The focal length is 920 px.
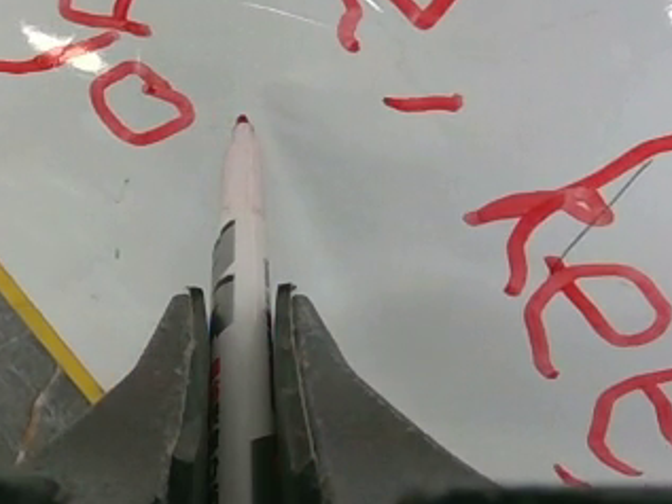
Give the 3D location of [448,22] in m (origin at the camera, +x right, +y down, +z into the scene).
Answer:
(0.021, -0.045, 0.178)

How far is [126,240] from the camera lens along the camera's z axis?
0.724 ft

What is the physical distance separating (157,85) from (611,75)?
0.307 feet

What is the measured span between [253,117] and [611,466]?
0.117 meters

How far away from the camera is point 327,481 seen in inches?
3.04

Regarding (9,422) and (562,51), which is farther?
(9,422)

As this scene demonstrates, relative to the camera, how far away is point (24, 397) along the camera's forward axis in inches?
10.45

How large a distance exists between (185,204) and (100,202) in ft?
0.073

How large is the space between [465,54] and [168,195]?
76 mm

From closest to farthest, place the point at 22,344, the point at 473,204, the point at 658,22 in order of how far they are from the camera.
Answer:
1. the point at 658,22
2. the point at 473,204
3. the point at 22,344

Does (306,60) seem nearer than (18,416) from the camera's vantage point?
Yes

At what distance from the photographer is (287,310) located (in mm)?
134

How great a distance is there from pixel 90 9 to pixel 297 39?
4.7 cm

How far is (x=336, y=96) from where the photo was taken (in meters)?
0.191

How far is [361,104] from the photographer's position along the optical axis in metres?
0.190

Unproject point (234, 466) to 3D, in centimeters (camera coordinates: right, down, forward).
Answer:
(-1.2, 2.5, 10.7)

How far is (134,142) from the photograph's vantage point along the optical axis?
0.678 feet

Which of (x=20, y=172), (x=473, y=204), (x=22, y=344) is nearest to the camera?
(x=473, y=204)

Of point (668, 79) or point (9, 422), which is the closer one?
point (668, 79)

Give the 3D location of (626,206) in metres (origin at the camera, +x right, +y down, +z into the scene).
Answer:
(0.058, -0.009, 0.189)

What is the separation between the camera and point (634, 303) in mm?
199

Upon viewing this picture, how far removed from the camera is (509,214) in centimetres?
19.5

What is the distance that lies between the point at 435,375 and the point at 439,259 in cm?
3.1
